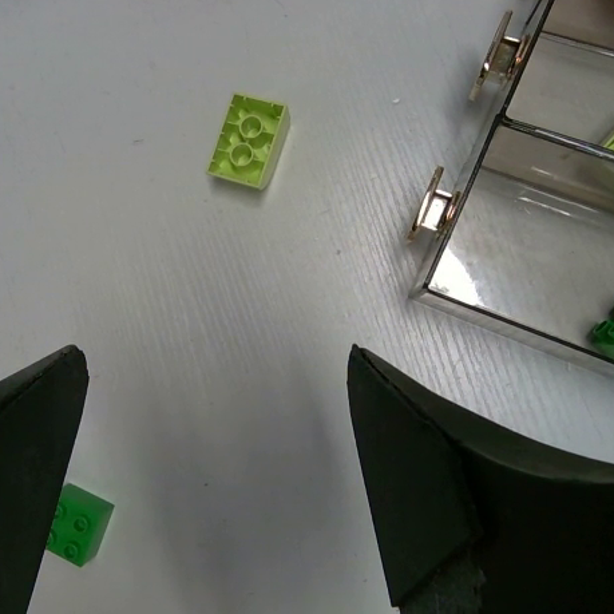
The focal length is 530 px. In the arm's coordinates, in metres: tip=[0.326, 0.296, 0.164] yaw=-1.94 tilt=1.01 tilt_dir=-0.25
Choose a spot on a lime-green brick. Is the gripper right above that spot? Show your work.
Lime-green brick: pixel (252, 139)
Going straight down, the gripper lands at: (277, 360)
Gap right in the picture ≈ -0.010 m
Gap up in the picture ≈ 0.118 m
Picture right, in the arm's axes = (cos(yaw), sin(yaw)) = (cos(-1.94), sin(-1.94)) = (-0.361, -0.933)
Picture up, in the arm's axes = (-sin(yaw), cos(yaw)) = (0.933, -0.361)
Move = gap right * picture right + gap up * picture up = -0.010 * (-0.361, -0.933) + 0.118 * (0.933, -0.361) = (0.114, -0.033) m
Goal = tip + move = (0.326, 0.296) + (0.114, -0.033) = (0.440, 0.263) m
Distance to move = sqrt(0.114^2 + (-0.033)^2) = 0.119 m
Lined up (within 0.02 m)? 0.119 >= 0.02, so no
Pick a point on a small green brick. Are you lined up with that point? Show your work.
Small green brick: pixel (82, 517)
Going straight down, the gripper lands at: (277, 360)
Gap right in the picture ≈ -0.108 m
Gap up in the picture ≈ -0.089 m
Picture right, in the arm's axes = (cos(yaw), sin(yaw)) = (cos(-1.94), sin(-1.94)) = (-0.361, -0.933)
Picture up, in the arm's axes = (-sin(yaw), cos(yaw)) = (0.933, -0.361)
Move = gap right * picture right + gap up * picture up = -0.108 * (-0.361, -0.933) + (-0.089) * (0.933, -0.361) = (-0.044, 0.133) m
Goal = tip + move = (0.326, 0.296) + (-0.044, 0.133) = (0.282, 0.429) m
Distance to move = sqrt((-0.044)^2 + 0.133^2) = 0.140 m
Lined up (within 0.02 m)? 0.140 >= 0.02, so no
